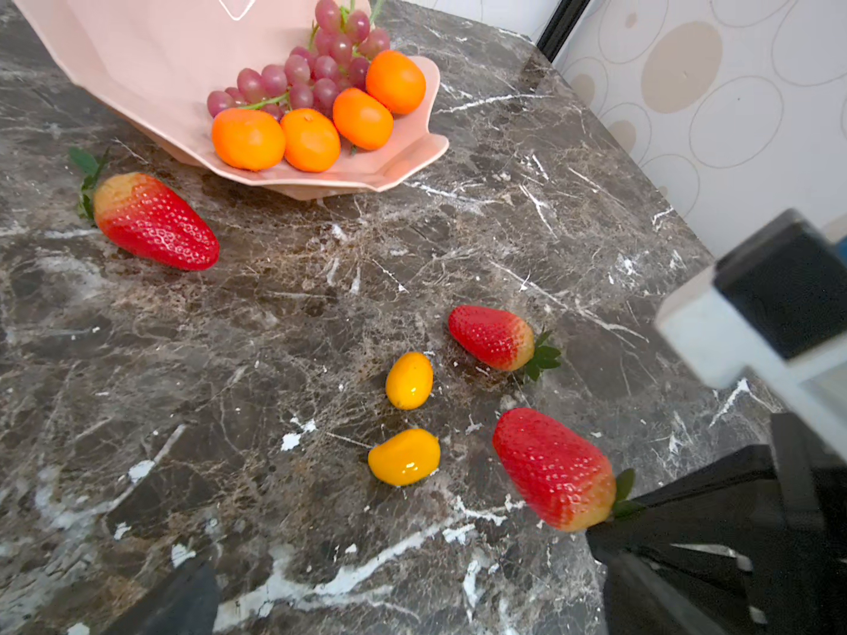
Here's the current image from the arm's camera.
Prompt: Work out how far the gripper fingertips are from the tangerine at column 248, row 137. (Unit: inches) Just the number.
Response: 9.8

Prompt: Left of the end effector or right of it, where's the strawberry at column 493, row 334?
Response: right

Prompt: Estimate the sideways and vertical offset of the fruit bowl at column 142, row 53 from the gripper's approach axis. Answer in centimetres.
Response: 17.0 left, 13.6 up

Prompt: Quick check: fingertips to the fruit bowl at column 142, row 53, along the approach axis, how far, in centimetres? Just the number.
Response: 25.6

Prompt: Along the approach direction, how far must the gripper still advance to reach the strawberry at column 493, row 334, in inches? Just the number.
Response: 6.9

